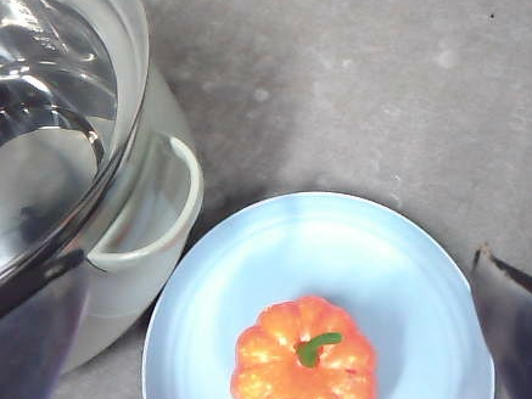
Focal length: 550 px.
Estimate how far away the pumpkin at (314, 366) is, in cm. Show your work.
Actual size ≈ 7.5 cm
Edges: (236, 347), (377, 382)
Apparent size = √((377 − 236)² + (382 − 347)²) = 145 px
Distance = focal length × actual size / apparent size = 550 × 7.5 / 145 = 28.4 cm
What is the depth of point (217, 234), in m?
0.354
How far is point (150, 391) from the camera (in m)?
0.319
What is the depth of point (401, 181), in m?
0.384
